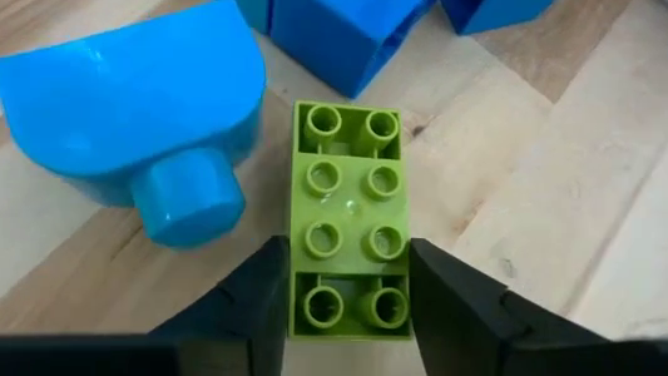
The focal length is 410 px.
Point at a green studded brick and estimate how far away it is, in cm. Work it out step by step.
Pixel: (346, 219)
Edge pixels: (350, 107), (350, 337)
Span in the image = 337 − 107 = 230 px
True span ≈ 6.0 cm
Depth = focal length × true span / span in the image = 410 × 6.0 / 230 = 10.7 cm
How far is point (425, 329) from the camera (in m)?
0.088
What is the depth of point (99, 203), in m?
0.122
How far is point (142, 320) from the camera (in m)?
0.115
